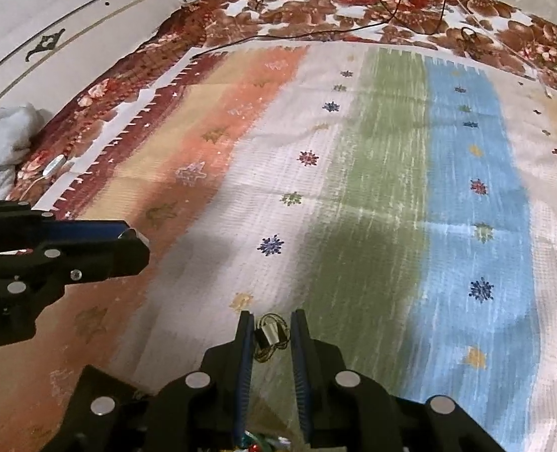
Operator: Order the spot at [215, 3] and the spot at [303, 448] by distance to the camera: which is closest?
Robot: spot at [303, 448]
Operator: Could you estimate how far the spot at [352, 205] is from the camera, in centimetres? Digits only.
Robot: 28.9
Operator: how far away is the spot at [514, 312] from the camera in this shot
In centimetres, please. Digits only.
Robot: 19.2
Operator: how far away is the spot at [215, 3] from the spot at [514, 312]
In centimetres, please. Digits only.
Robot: 108.0
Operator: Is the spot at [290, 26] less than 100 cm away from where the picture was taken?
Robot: yes
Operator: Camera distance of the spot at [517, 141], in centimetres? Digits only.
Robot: 30.8
